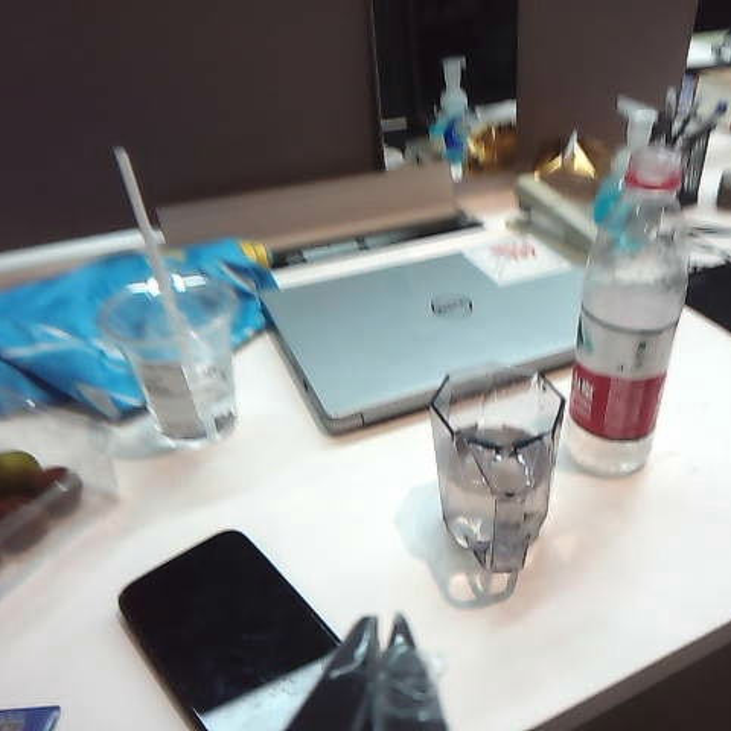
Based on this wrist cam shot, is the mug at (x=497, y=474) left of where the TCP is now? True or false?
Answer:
False
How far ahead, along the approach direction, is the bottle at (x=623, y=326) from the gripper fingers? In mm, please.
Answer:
Something like 327 mm.
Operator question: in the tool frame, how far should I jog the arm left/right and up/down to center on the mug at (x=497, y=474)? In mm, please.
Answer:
Aligning the claw with the mug at (x=497, y=474) in the gripper frame takes 32 mm right and 153 mm down.
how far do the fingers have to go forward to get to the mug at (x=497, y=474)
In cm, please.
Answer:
23.5 cm ahead.
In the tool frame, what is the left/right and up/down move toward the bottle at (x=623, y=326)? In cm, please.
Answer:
Move the gripper 11.4 cm right and 10.8 cm down.
